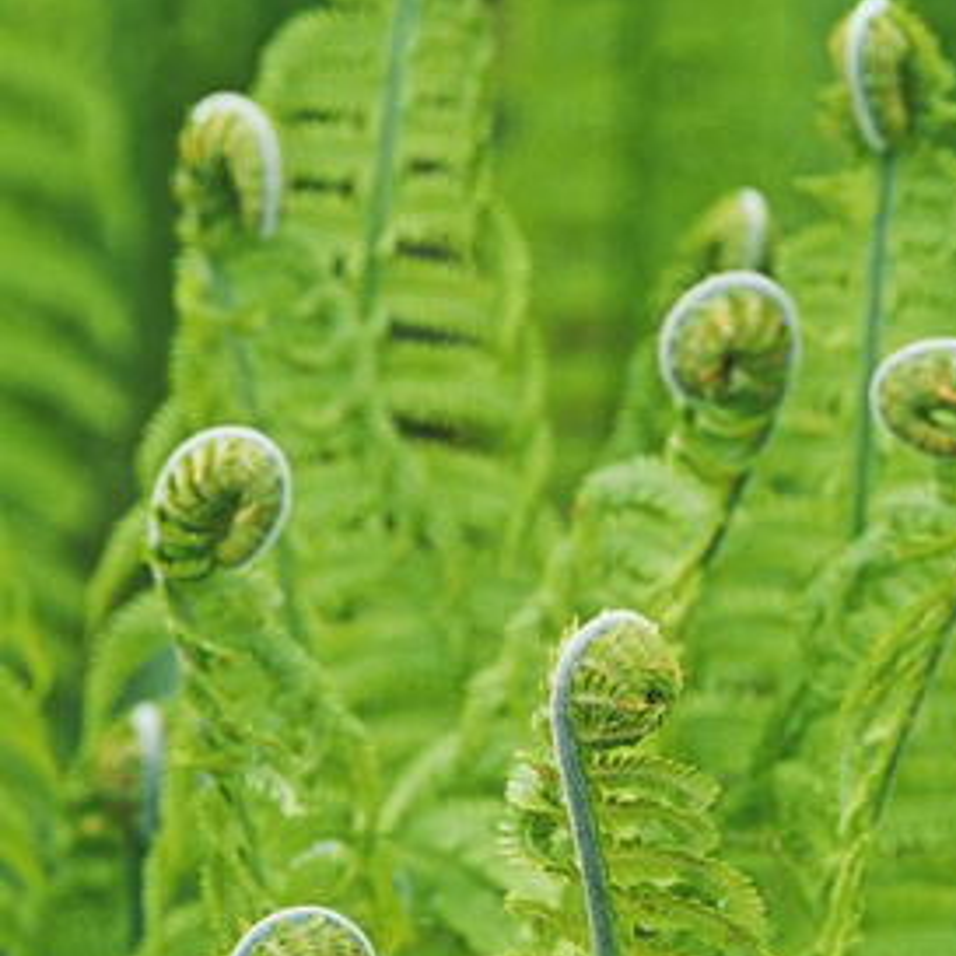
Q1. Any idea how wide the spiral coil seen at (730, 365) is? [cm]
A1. Something like 3.3 cm.

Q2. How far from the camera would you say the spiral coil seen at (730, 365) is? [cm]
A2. That's 98.9 cm.

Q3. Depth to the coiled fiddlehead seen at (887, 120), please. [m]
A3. Depth: 1.053 m.

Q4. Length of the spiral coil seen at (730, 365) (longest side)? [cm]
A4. 5.2 cm or so.

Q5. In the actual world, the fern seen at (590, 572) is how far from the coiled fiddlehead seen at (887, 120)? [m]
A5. Somewhere around 0.146 m.

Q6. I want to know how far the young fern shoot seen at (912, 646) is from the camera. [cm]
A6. Estimated at 97.6 cm.

